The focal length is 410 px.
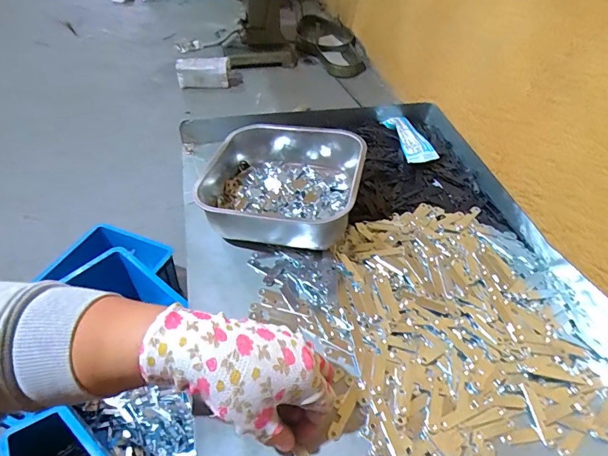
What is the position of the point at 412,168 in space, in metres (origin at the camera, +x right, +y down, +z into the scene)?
(0.150, -0.083, 0.572)

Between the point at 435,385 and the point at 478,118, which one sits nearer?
the point at 435,385

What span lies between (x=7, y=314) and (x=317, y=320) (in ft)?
0.832

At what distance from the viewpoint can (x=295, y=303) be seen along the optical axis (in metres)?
0.423

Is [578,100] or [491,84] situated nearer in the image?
[578,100]

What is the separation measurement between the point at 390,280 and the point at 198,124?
359 millimetres

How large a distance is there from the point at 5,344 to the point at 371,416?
28.2 cm

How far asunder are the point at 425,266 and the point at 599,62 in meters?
1.105

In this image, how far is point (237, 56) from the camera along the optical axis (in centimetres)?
237.1

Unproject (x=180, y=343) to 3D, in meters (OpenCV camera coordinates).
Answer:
(-0.082, 0.077, 0.275)

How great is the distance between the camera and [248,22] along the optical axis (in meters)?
2.395

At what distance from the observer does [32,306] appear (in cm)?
30.1

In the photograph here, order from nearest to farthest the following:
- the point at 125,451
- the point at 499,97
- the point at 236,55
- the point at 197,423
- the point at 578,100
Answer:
the point at 197,423 < the point at 125,451 < the point at 578,100 < the point at 499,97 < the point at 236,55

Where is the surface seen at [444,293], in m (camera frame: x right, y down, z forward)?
(0.146, 0.068, 0.430)

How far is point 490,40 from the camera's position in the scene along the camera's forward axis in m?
1.610

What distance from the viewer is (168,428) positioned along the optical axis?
2.894 ft

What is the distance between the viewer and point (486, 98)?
162.4cm

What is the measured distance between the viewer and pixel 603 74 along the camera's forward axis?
1.147 meters

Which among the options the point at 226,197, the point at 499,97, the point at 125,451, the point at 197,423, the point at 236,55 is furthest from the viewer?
the point at 236,55

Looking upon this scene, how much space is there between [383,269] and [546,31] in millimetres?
1305

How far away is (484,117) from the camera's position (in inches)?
64.78

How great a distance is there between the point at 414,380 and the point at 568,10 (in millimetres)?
1339

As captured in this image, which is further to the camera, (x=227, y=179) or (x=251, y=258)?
(x=227, y=179)
